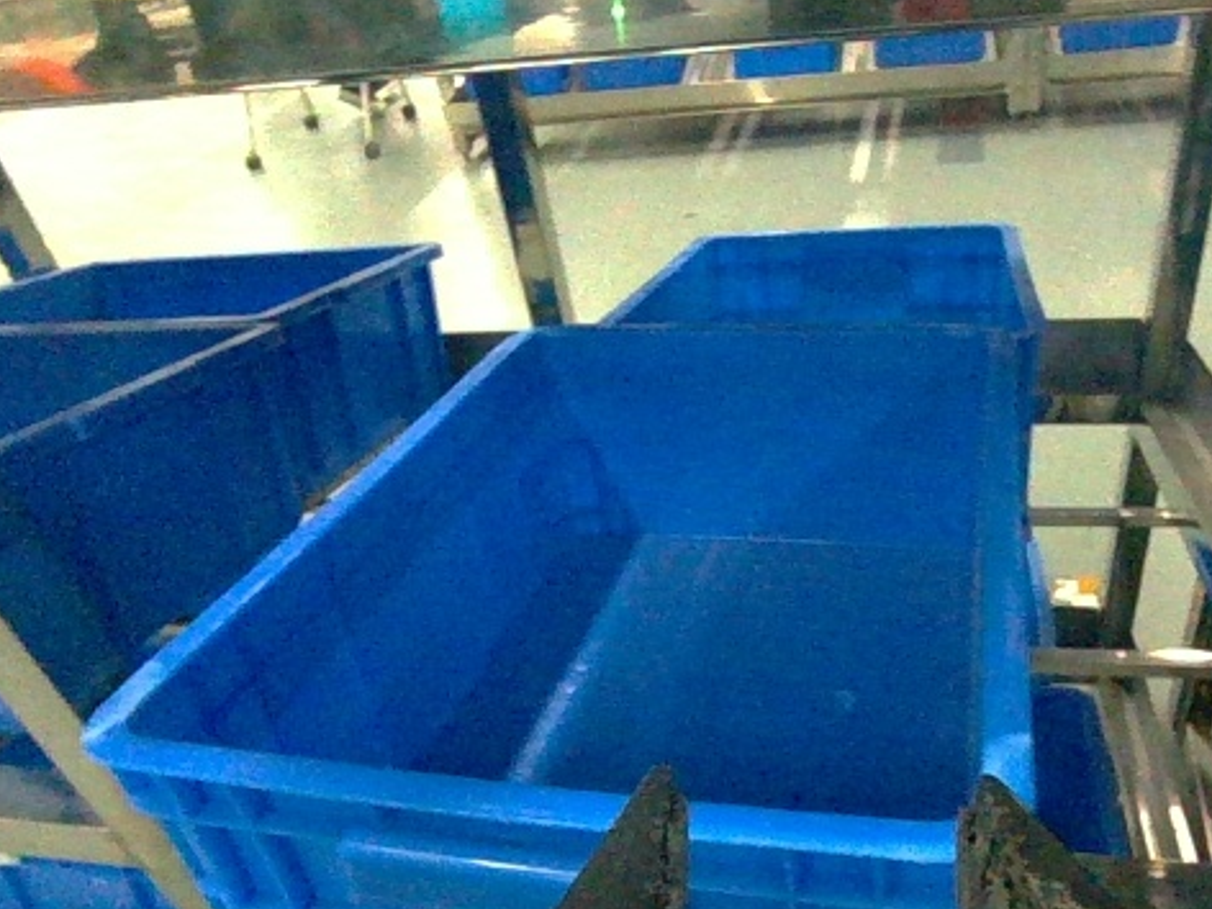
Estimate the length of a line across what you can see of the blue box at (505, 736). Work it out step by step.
Real span ≈ 31.4 cm
Opposite edges: (91, 740), (1028, 733)
Span in the image = √((1028 − 91)² + (740 − 733)²) = 937 px
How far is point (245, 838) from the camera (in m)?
0.364
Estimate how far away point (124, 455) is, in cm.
68.6
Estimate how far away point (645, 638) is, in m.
0.666
